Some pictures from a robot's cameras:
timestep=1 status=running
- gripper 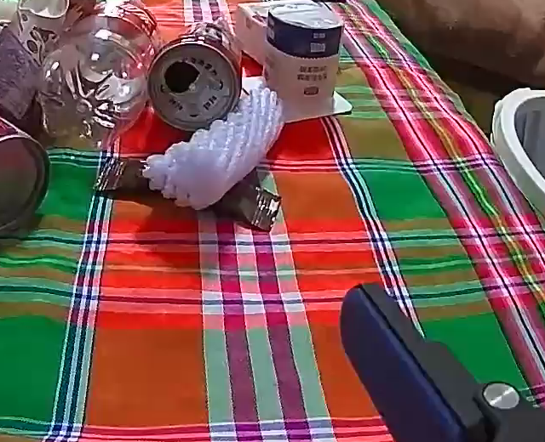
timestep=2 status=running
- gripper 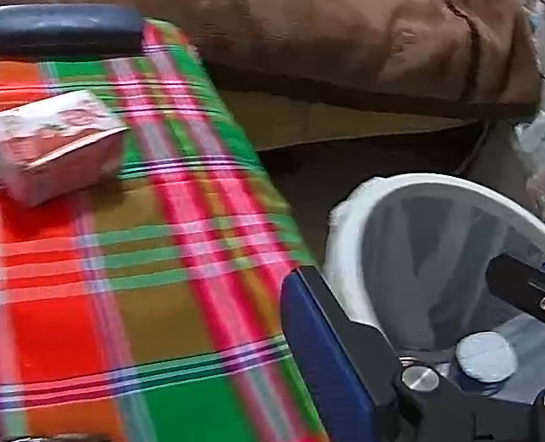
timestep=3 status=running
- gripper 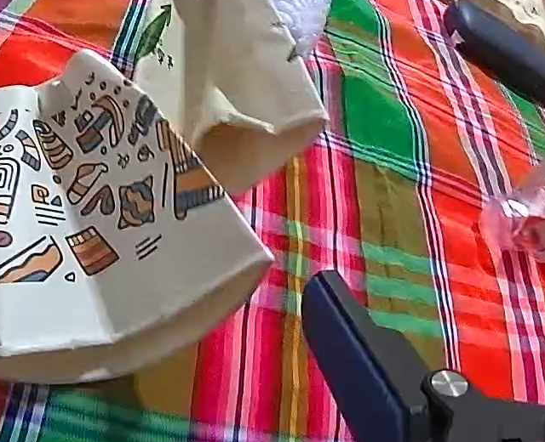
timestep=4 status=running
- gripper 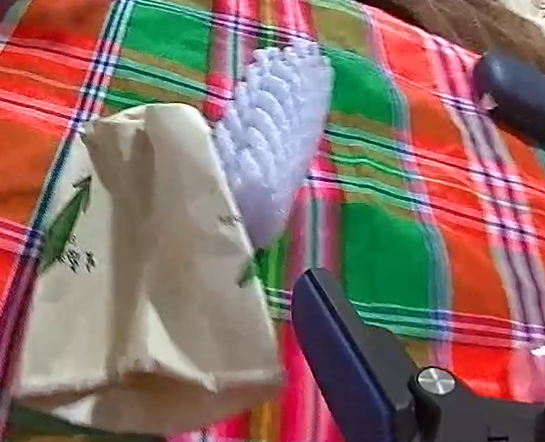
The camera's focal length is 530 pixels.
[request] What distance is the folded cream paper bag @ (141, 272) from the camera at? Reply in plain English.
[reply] Estimated at 5.5 inches.
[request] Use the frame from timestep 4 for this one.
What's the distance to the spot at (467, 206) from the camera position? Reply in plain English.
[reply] Approximately 10.3 inches.
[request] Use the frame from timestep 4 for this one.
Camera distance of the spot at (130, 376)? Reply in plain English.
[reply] 5.0 inches.
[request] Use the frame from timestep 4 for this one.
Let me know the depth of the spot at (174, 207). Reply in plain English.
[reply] Estimated at 5.5 inches.
